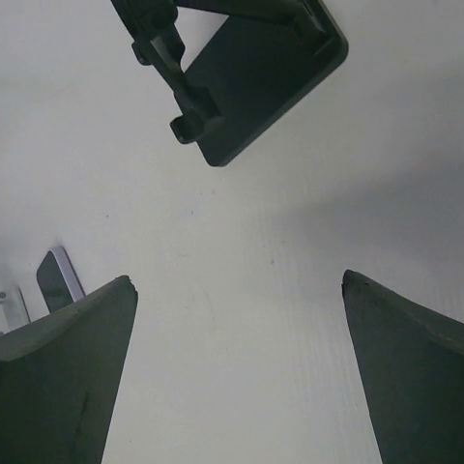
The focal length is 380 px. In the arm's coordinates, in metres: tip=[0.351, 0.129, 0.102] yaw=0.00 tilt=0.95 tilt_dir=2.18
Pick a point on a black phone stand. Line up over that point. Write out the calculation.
Black phone stand: pixel (275, 48)
Where the gripper would land: (337, 249)
Offset right in the image ~ -0.040 m
Offset up in the image ~ 0.116 m
Image right, in the arm's axes = (cos(yaw), sin(yaw)) = (cos(0.00), sin(0.00)) = (1.000, 0.000)
Image up, in the arm's axes = (-sin(yaw), cos(yaw)) = (0.000, 1.000)
Move = offset right * image right + offset up * image up = -0.040 * (1.000, 0.000) + 0.116 * (0.000, 1.000) = (-0.040, 0.116) m
Goal = tip + move = (0.351, 0.129) + (-0.040, 0.116) = (0.311, 0.245) m
Distance to move = sqrt((-0.040)**2 + 0.116**2) = 0.123 m
Lined up already (within 0.02 m)? 0.123 >= 0.02, so no
